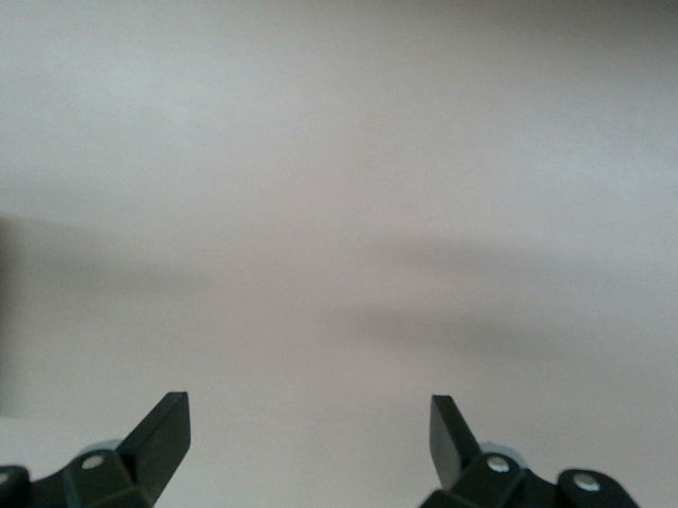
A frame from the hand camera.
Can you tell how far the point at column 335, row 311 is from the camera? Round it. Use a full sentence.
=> From where the picture was taken, the point at column 335, row 311 is about 0.49 m away.
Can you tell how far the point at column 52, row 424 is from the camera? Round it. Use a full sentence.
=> From where the picture was taken, the point at column 52, row 424 is about 0.52 m away.
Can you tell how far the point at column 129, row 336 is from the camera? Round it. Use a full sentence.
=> From where the picture was taken, the point at column 129, row 336 is about 0.49 m away.
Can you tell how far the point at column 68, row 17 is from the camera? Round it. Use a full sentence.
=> From where the picture was taken, the point at column 68, row 17 is about 0.42 m away.
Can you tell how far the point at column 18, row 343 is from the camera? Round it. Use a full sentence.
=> From where the picture was taken, the point at column 18, row 343 is about 0.50 m away.
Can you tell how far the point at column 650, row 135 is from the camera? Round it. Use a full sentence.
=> From where the picture was taken, the point at column 650, row 135 is about 0.44 m away.
